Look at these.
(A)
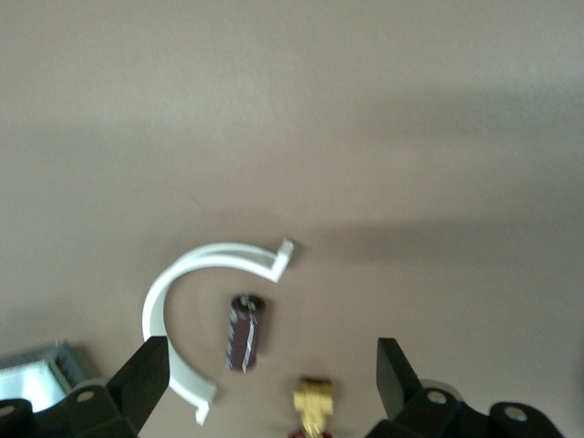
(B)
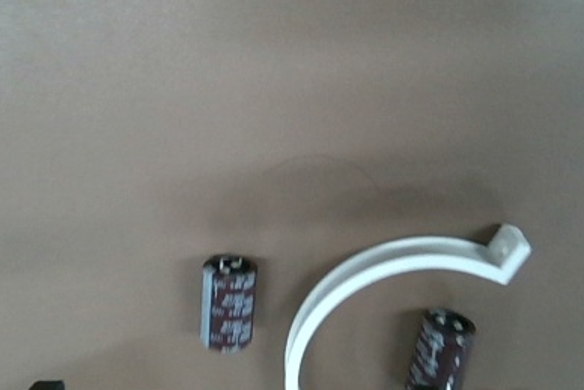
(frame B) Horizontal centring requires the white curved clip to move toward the left.
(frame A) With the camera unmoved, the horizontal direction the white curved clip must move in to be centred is right.
